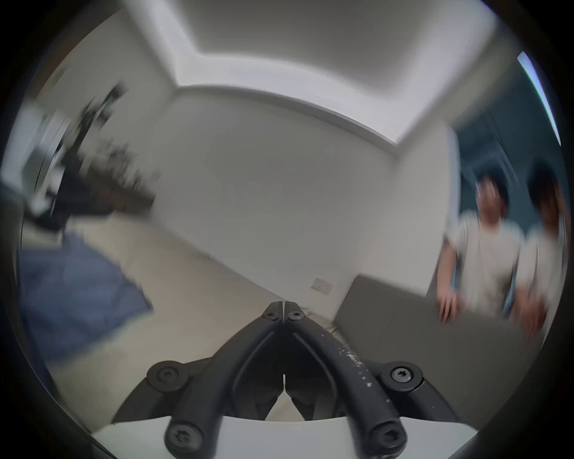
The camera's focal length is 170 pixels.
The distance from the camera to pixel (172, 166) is 61.8 in.
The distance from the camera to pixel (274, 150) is 62.2 in.
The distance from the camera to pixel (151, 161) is 62.3 in.
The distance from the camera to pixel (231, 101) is 65.4 in.
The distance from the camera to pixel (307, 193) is 60.3 in.
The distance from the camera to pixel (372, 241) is 58.3 in.
